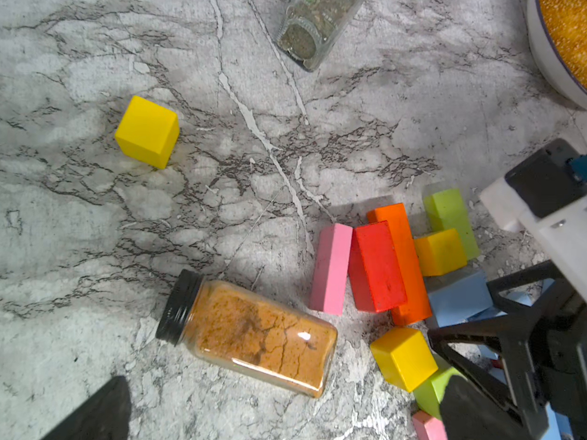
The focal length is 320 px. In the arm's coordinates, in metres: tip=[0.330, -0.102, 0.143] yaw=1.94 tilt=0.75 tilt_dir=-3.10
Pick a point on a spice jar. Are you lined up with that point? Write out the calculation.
Spice jar: at (253, 337)
Going straight down, the gripper lands at: (234, 344)
Error right in the image ≈ 0.011 m
Error up in the image ≈ 0.003 m
Image right, in the arm's axes = (cos(yaw), sin(yaw)) = (cos(1.94), sin(1.94)) = (-0.361, 0.933)
Image up, in the arm's axes = (-sin(yaw), cos(yaw)) = (-0.933, -0.361)
Move = error right × image right + error up × image up = 0.011 × (-0.361, 0.933) + 0.003 × (-0.933, -0.361) = (-0.007, 0.009) m
Target = tip + move = (0.330, -0.102) + (-0.007, 0.009) = (0.323, -0.093) m
Length of the move = √((-0.007)² + 0.009²) = 0.011 m
Lined up (within 0.02 m)? 0.011 < 0.02, so yes
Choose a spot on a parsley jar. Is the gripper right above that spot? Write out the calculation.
Parsley jar: at (328, 4)
Going straight down, the gripper lands at: (234, 344)
Error right in the image ≈ 0.065 m
Error up in the image ≈ 0.229 m
Image right, in the arm's axes = (cos(yaw), sin(yaw)) = (cos(1.94), sin(1.94)) = (-0.361, 0.933)
Image up, in the arm's axes = (-sin(yaw), cos(yaw)) = (-0.933, -0.361)
Move = error right × image right + error up × image up = 0.065 × (-0.361, 0.933) + 0.229 × (-0.933, -0.361) = (-0.237, -0.022) m
Target = tip + move = (0.330, -0.102) + (-0.237, -0.022) = (0.093, -0.124) m
Length of the move = √((-0.237)² + (-0.022)²) = 0.238 m
Lined up (within 0.02 m)? 0.238 ≥ 0.02, so no
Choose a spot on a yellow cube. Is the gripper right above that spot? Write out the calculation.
Yellow cube: at (146, 131)
Going straight down, the gripper lands at: (234, 344)
Error right in the image ≈ -0.058 m
Error up in the image ≈ 0.120 m
Image right, in the arm's axes = (cos(yaw), sin(yaw)) = (cos(1.94), sin(1.94)) = (-0.361, 0.933)
Image up, in the arm's axes = (-sin(yaw), cos(yaw)) = (-0.933, -0.361)
Move = error right × image right + error up × image up = -0.058 × (-0.361, 0.933) + 0.120 × (-0.933, -0.361) = (-0.091, -0.097) m
Target = tip + move = (0.330, -0.102) + (-0.091, -0.097) = (0.239, -0.199) m
Length of the move = √((-0.091)² + (-0.097)²) = 0.133 m
Lined up (within 0.02 m)? 0.133 ≥ 0.02, so no
